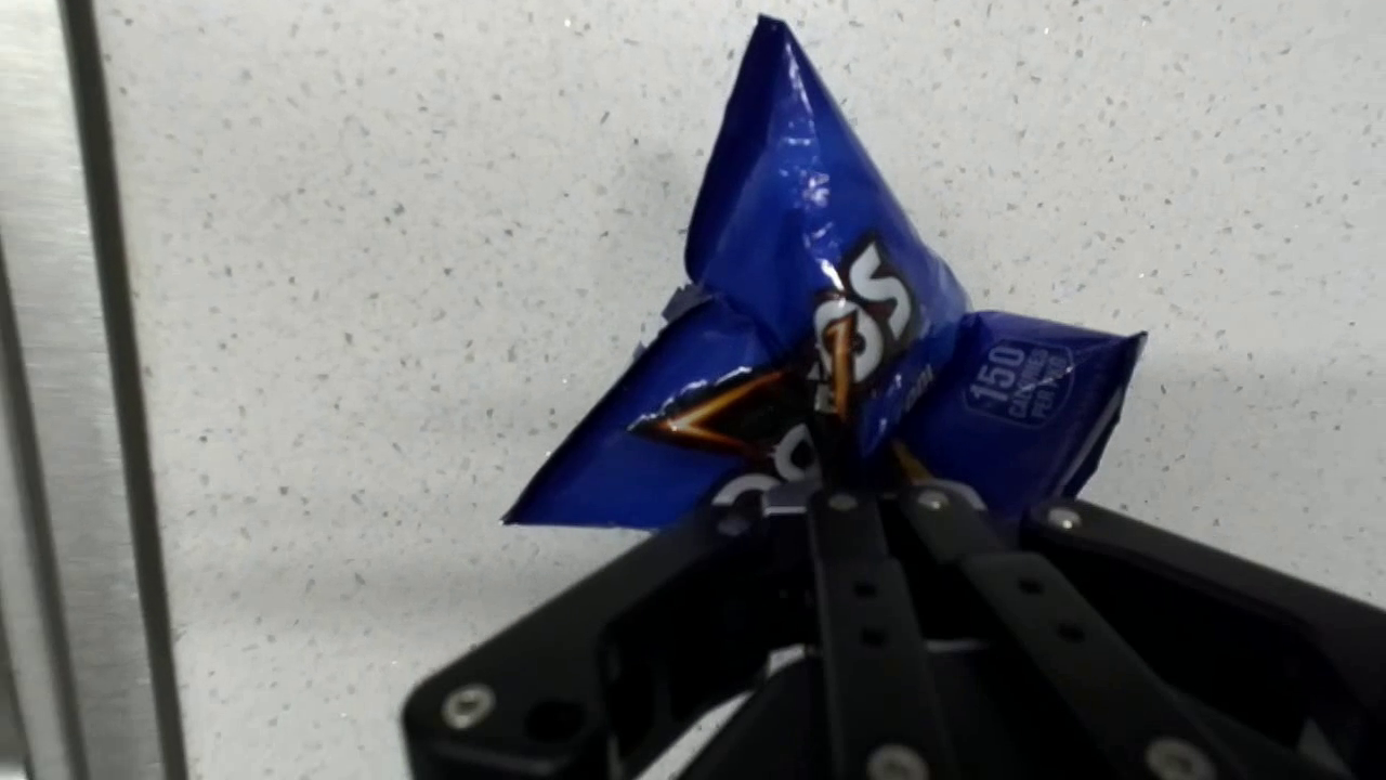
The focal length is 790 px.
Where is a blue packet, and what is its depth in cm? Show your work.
Pixel: (1008, 426)
Edges: (951, 363), (1104, 447)
Apparent span = sqrt((1104 - 951)**2 + (447 - 363)**2) = 175 px
Real span ~ 3.3 cm
Distance = focal length * real span / apparent span = 790 * 3.3 / 175 = 14.9 cm
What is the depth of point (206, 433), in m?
0.24
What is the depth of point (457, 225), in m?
0.23
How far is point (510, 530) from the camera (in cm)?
26.0
